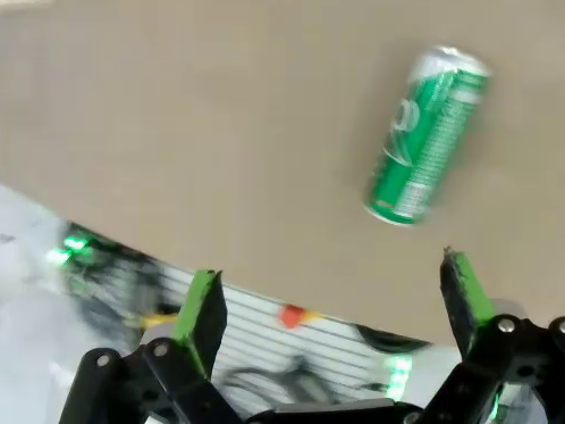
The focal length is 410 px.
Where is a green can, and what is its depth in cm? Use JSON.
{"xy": [446, 83], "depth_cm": 27.3}
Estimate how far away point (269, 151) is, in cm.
38.9
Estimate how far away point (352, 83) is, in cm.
34.6
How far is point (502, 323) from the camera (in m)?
0.104
